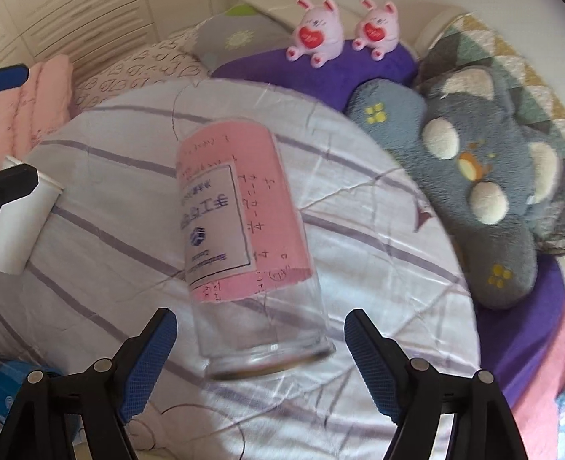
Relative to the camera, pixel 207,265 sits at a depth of 10.7 centimetres.
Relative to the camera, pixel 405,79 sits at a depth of 57.6 centimetres.
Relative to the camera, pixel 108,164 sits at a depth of 19.1 centimetres.
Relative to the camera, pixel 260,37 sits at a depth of 72.9 centimetres.
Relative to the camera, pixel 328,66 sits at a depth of 48.2 centimetres.
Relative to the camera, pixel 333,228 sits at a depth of 18.0 centimetres.
